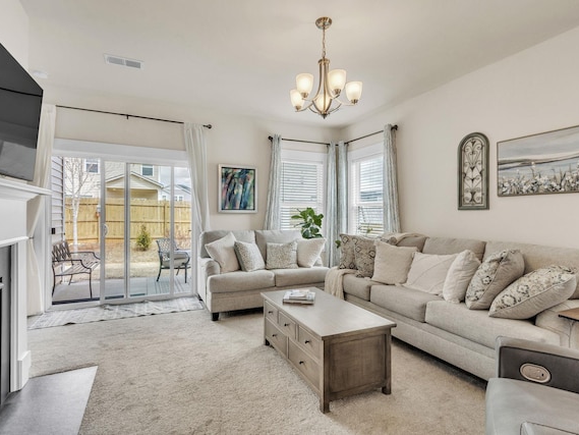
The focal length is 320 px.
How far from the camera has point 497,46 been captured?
9.49 feet

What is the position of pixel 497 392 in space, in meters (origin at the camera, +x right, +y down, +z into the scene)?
(0.89, 0.75, 1.41)

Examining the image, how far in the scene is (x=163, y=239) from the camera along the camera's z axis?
448 cm

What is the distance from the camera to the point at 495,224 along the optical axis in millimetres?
3236

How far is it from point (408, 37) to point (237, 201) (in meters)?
3.00

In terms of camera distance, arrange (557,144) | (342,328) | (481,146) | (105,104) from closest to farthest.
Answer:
(342,328) → (557,144) → (481,146) → (105,104)

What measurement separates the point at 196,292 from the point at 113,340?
167cm

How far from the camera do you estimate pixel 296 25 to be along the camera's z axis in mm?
2556

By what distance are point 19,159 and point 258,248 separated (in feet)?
9.59

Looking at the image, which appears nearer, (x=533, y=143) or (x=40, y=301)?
(x=533, y=143)

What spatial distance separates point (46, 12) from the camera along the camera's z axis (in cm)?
236

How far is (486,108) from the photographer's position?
10.8ft

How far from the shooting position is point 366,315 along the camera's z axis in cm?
234

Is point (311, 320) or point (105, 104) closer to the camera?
point (311, 320)

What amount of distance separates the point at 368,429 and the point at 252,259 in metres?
2.50

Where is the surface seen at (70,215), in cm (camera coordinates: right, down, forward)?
(-282, -3, 410)

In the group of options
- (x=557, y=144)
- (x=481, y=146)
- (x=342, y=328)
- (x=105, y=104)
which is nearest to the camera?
(x=342, y=328)

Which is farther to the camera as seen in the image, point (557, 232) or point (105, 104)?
point (105, 104)

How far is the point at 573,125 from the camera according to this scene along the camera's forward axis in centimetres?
265

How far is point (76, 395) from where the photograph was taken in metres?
2.07

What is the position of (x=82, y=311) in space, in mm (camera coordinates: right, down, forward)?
(-2516, 1138, 3884)

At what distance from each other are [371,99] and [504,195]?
196cm

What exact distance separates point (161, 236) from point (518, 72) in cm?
444
